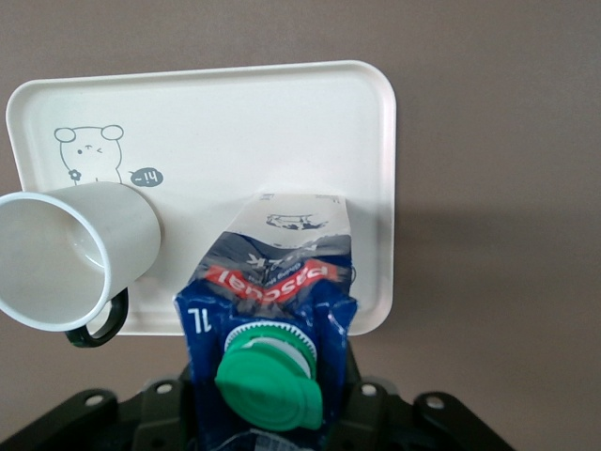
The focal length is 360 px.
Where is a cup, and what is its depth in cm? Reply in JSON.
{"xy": [76, 243], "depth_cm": 30.6}
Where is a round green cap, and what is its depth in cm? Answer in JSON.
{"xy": [266, 381], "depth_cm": 10.7}
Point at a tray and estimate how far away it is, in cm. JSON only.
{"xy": [201, 140], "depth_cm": 29.1}
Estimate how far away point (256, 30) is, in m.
0.270
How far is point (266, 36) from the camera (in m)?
0.270
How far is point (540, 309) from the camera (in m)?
0.310
